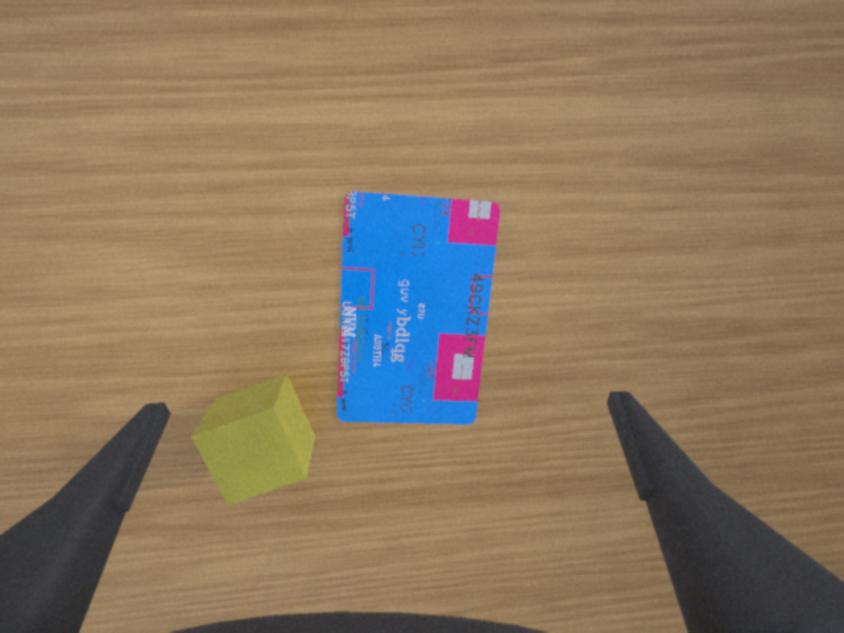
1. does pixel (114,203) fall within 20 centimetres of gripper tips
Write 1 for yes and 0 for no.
1
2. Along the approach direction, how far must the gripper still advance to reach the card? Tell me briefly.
That'd be 6.7 centimetres.
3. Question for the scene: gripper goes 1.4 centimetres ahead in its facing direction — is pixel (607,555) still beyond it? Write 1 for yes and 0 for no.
1
